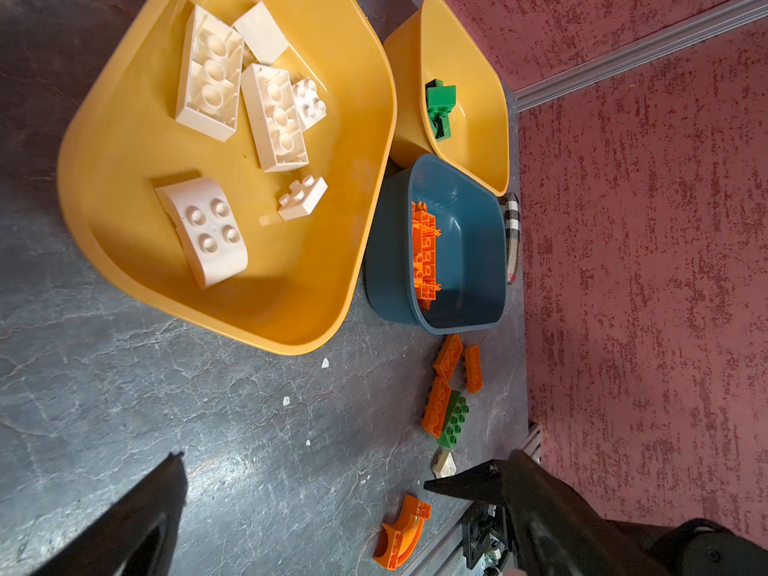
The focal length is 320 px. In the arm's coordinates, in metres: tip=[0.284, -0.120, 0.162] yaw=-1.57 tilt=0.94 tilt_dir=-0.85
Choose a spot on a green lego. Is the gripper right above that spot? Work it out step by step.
Green lego: pixel (456, 413)
Spot straight below the gripper: (169, 390)
Error right in the picture ≈ 0.351 m
Error up in the picture ≈ -0.076 m
Picture right, in the arm's axes = (cos(yaw), sin(yaw)) = (cos(-1.57), sin(-1.57)) = (0.001, -1.000)
Picture up, in the arm's axes = (-sin(yaw), cos(yaw)) = (1.000, 0.001)
Move = error right × picture right + error up × picture up = 0.351 × (0.001, -1.000) + (-0.076) × (1.000, 0.001) = (-0.076, -0.351) m
Target = tip + move = (0.284, -0.120) + (-0.076, -0.351) = (0.208, -0.471) m
Length of the move = √((-0.076)² + (-0.351)²) = 0.359 m
Lined up (within 0.02 m)? 0.359 ≥ 0.02, so no
